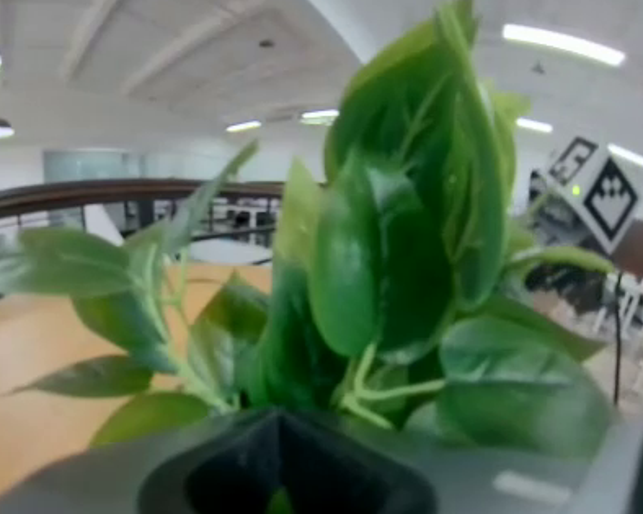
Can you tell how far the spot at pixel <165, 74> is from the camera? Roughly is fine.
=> It's roughly 3.4 meters from the lens.
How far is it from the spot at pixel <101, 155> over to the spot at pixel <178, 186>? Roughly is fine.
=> approx 5.2 meters
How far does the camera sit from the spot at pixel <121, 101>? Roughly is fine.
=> The spot at pixel <121, 101> sits about 3.6 meters away.
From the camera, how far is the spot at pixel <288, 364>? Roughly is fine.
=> Maybe 0.1 meters.
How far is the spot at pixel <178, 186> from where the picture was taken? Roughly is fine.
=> 0.8 meters, roughly.
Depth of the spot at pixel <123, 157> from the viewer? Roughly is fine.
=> I'd estimate 4.0 meters.
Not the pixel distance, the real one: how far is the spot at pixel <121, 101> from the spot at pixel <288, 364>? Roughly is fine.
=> Roughly 6.1 meters in a straight line.
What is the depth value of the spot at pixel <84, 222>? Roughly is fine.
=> 3.2 meters from the camera.
